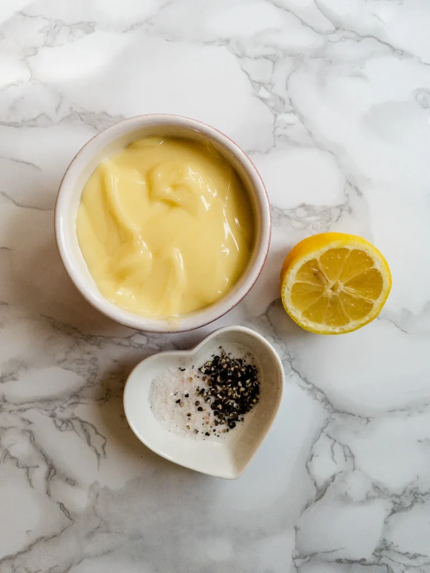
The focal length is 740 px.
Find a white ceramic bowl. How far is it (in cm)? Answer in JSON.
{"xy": [118, 143], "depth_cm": 36.1}
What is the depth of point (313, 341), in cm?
41.8
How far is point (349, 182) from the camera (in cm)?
41.4
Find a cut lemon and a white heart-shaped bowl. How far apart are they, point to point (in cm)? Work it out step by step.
Cut lemon: pixel (333, 283), depth ≈ 38.8 cm
White heart-shaped bowl: pixel (209, 449), depth ≈ 40.8 cm
Difference in the image plane ≈ 11.3 cm
Depth difference = 40.8 − 38.8 = 2.0 cm
Straight-line distance = √(difference in the image plane² + depth difference²) = √(11.3² + 2.0²) = 11.5 cm
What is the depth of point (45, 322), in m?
0.411
